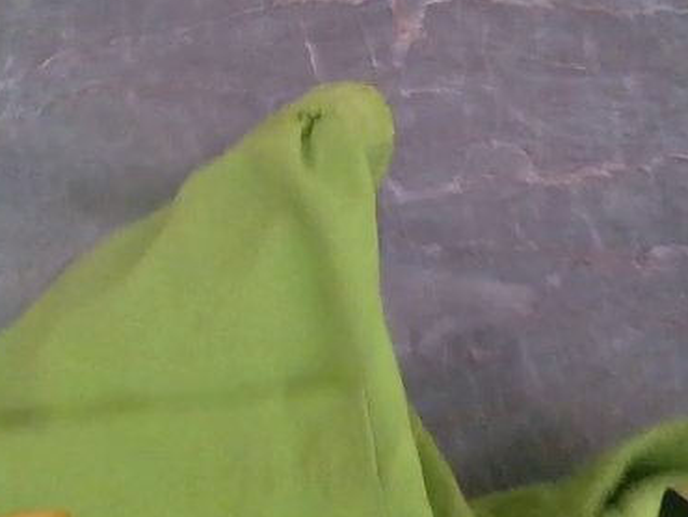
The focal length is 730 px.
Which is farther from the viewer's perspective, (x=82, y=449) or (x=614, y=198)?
(x=614, y=198)

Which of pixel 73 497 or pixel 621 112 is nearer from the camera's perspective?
pixel 73 497

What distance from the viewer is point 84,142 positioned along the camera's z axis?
0.750 ft

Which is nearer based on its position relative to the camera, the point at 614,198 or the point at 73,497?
the point at 73,497

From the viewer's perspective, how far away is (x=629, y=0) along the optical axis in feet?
1.017

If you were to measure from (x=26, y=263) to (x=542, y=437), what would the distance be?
0.190 m

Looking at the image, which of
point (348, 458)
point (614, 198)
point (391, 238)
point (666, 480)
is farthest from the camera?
point (614, 198)

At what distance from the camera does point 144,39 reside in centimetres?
23.8

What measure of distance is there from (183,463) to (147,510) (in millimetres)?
14

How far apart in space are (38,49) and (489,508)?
0.682ft

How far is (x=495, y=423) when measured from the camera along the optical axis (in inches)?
10.57

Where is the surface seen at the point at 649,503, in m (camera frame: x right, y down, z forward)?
(0.089, 0.071, 0.209)

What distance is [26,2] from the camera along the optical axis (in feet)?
0.743

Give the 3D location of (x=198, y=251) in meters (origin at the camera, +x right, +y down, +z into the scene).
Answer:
(-0.038, -0.002, 0.191)

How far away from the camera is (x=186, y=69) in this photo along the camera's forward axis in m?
0.242

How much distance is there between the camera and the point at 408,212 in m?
0.264

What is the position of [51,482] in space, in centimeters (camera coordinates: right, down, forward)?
(-7.2, 5.5, 18.1)

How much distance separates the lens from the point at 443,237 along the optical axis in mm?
268

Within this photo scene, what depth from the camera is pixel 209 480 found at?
18.2 cm

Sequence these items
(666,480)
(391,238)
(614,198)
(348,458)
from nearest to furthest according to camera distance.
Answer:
1. (348,458)
2. (666,480)
3. (391,238)
4. (614,198)

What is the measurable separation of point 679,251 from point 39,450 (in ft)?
0.838

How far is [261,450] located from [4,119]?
128 mm

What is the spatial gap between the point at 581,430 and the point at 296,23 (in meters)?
0.186
